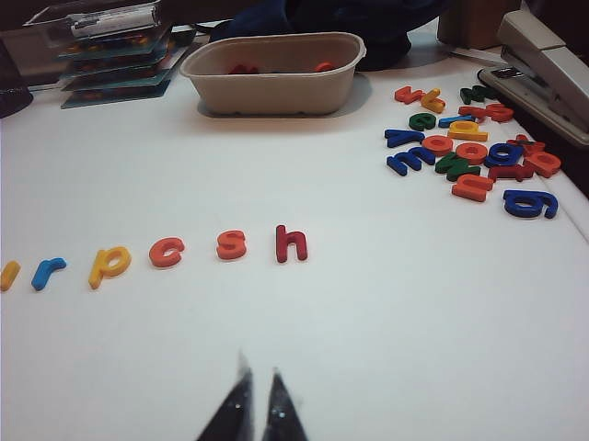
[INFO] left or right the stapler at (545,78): right
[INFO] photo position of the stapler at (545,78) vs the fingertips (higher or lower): higher
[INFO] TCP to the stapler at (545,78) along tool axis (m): 0.309
